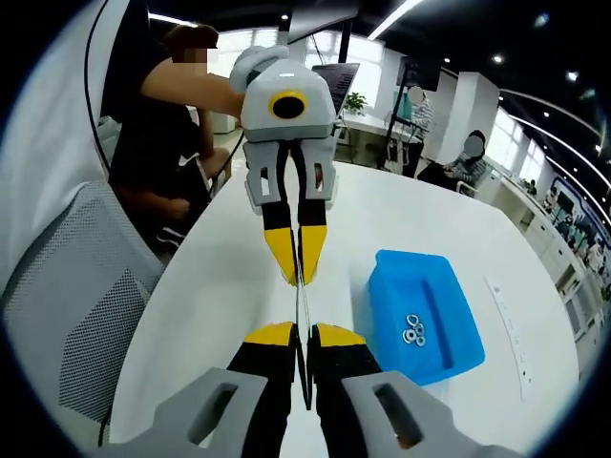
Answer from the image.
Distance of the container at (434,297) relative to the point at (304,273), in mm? Close to 220 mm.
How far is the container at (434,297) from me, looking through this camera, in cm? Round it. Maybe 24 cm.
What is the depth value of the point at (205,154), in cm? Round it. 75 cm from the camera.
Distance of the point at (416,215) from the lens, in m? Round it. Roughly 0.44 m.
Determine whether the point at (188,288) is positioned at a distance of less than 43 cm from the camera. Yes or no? yes
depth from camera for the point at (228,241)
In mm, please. Looks like 290 mm.
